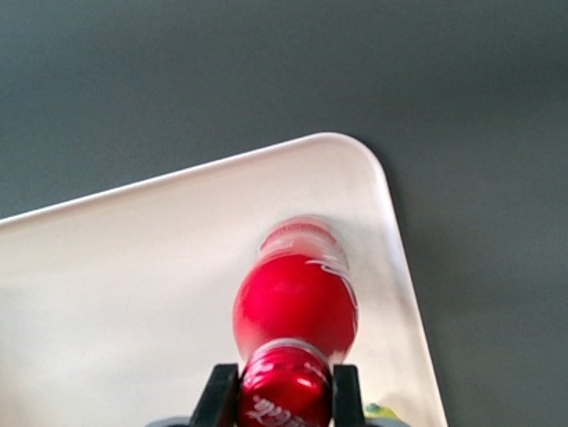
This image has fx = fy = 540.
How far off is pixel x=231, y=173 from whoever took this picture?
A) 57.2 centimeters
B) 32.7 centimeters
B)
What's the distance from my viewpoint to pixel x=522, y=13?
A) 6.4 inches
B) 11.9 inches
B)
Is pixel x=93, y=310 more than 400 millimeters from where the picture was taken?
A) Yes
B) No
B)
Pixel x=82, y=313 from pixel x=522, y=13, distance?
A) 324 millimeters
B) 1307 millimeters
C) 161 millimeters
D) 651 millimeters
A)
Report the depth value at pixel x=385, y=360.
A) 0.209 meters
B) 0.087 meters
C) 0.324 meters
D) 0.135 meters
C)
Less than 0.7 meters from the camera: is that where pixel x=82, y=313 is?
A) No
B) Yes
B)
